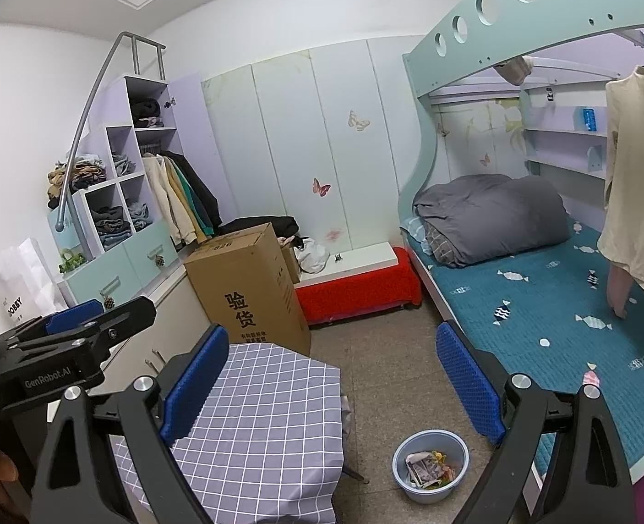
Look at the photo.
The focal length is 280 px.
[request] does the surface at (166, 175) sit further than 10 ft away from the lens
(yes/no)
[reply] no
[request] does the surface at (565, 177) sit further than 8.3 ft away from the lens
(yes/no)
[reply] no
[request] does the surface at (347, 336) sit further than 9 ft away from the lens
(yes/no)
[reply] no
[request] does the surface at (111, 334) sit further than 0.2 ft away from the lens
(yes/no)
[reply] yes
[request] does the surface at (177, 185) sit further than 6 ft away from the lens
(yes/no)
[reply] no
